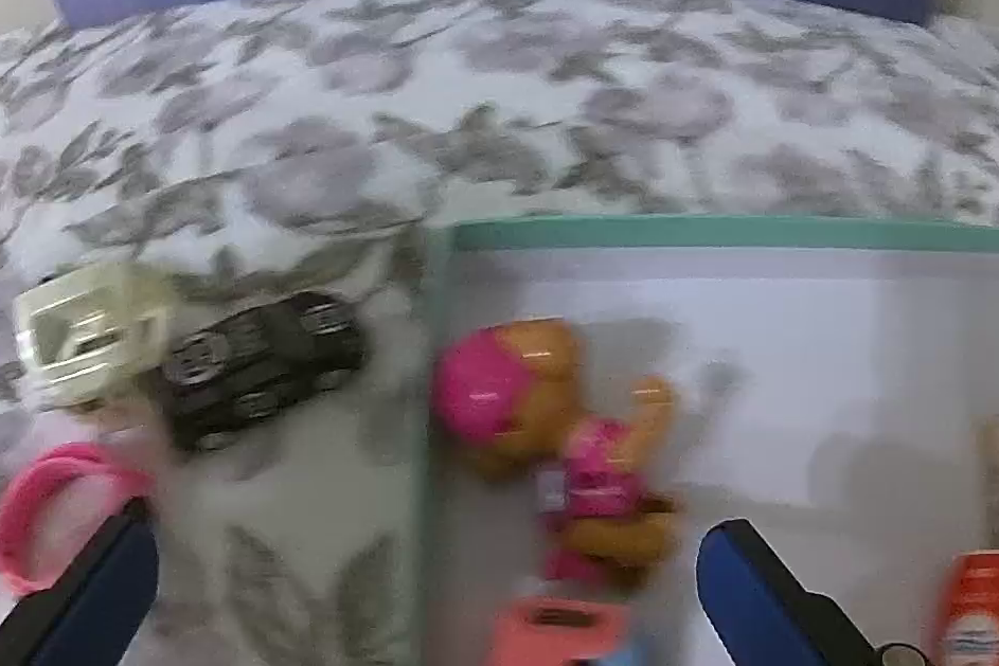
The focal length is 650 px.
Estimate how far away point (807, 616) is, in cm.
7.3
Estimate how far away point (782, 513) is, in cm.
17.0
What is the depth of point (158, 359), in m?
0.192
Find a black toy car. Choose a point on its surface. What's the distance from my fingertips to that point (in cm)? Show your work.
Where the fingertips would meet: pixel (426, 509), depth ≈ 12.9 cm
Black toy car: pixel (260, 360), depth ≈ 19.5 cm
Forward = object depth - fingertip depth = 19.5 - 12.9 = 6.6 cm
Right of the fingertips ≈ -5.0 cm
Down from the fingertips ≈ -2.7 cm
Distance = √(forward² + right² + down²) = √(6.6² + (-5.0)² + (-2.7)²) = 8.7 cm
